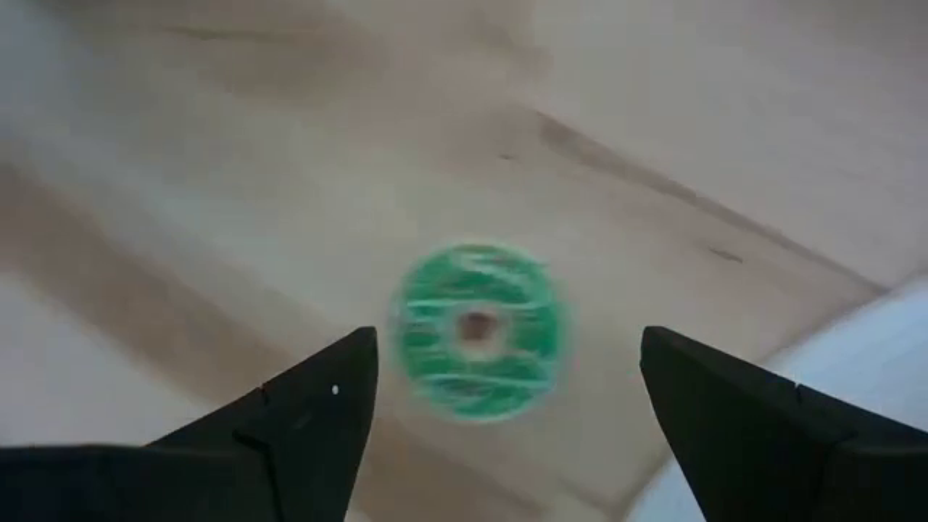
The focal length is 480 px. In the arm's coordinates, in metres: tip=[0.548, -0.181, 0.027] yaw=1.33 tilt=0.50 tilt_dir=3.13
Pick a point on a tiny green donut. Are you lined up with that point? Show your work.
Tiny green donut: pixel (479, 332)
Where the gripper would land: (514, 339)
Error right in the image ≈ -0.010 m
Error up in the image ≈ 0.002 m
Image right, in the arm's axes = (cos(yaw), sin(yaw)) = (cos(1.33), sin(1.33)) = (0.238, 0.971)
Image up, in the arm's axes = (-sin(yaw), cos(yaw)) = (-0.971, 0.238)
Move = error right × image right + error up × image up = -0.010 × (0.238, 0.971) + 0.002 × (-0.971, 0.238) = (-0.004, -0.009) m
Goal = tip + move = (0.548, -0.181) + (-0.004, -0.009) = (0.544, -0.190) m
Distance to move = √((-0.004)² + (-0.009)²) = 0.010 m
Lined up (within 0.02 m)? 0.010 < 0.02, so yes
